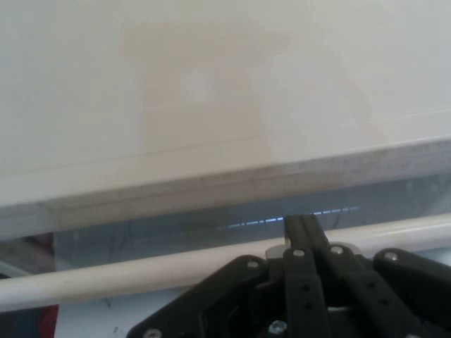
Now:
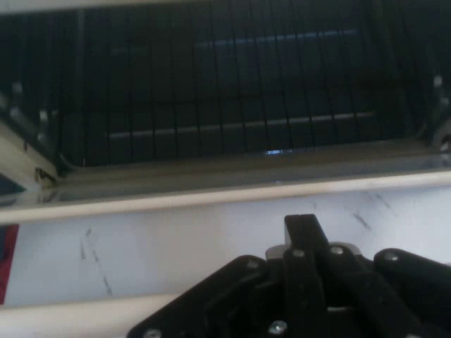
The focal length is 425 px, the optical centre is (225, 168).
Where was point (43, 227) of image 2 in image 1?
[76, 326]
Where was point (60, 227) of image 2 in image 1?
[91, 326]
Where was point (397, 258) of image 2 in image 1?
on the gripper
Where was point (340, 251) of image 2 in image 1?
on the gripper
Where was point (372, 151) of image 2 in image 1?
hidden
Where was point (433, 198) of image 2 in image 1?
hidden
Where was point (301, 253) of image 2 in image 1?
on the gripper
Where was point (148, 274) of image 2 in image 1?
out of view
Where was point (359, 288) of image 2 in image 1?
on the gripper
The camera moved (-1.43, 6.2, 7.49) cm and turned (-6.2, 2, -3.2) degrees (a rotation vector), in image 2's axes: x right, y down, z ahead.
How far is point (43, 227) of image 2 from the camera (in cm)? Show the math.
In image 1: (76, 326)
Lens distortion: small
Corrected for the turn = (76, 326) rotated by (6.2, -2, 3.2) degrees = (57, 269)
Parallax in y = 269 - 227 = 42 px
Pixels from centre = 269 - 168 = 101 px
Depth = (focal length * move down - pixels from centre * move ahead) / parallax = (425 * 6.2 - 101 * 7.49) / 42 = (2635 - 756.49) / 42 = 1878.51 / 42 = 44.7 cm
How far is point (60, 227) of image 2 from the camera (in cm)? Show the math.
In image 1: (91, 326)
Lens distortion: small
Corrected for the turn = (91, 326) rotated by (6.2, -2, 3.2) degrees = (72, 269)
Parallax in y = 269 - 227 = 42 px
Pixels from centre = 269 - 168 = 101 px
Depth = (focal length * move down - pixels from centre * move ahead) / parallax = (425 * 6.2 - 101 * 7.49) / 42 = (2635 - 756.49) / 42 = 1878.51 / 42 = 44.7 cm
